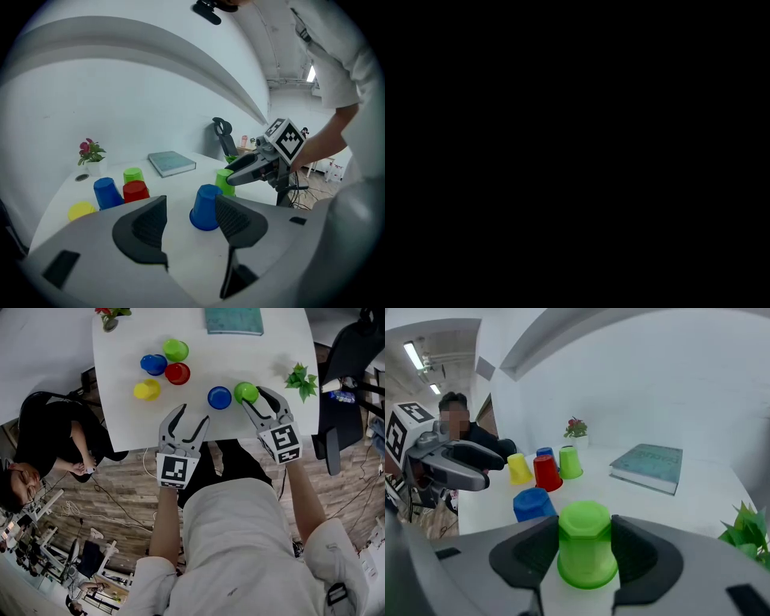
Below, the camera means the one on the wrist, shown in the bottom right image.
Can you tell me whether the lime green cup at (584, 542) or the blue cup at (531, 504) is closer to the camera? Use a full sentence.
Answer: Between the lime green cup at (584, 542) and the blue cup at (531, 504), the one closer to the camera is the lime green cup.
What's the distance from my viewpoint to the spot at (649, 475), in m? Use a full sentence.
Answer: From where the picture was taken, the spot at (649, 475) is about 0.242 metres away.
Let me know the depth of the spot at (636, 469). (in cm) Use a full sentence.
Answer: In camera coordinates, the spot at (636, 469) has a depth of 27.2 centimetres.
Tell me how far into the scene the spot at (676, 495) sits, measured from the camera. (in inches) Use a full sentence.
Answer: In camera coordinates, the spot at (676, 495) has a depth of 8.1 inches.
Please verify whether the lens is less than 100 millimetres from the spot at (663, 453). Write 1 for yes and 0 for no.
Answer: 0
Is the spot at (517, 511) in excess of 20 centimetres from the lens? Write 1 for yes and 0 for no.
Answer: 0
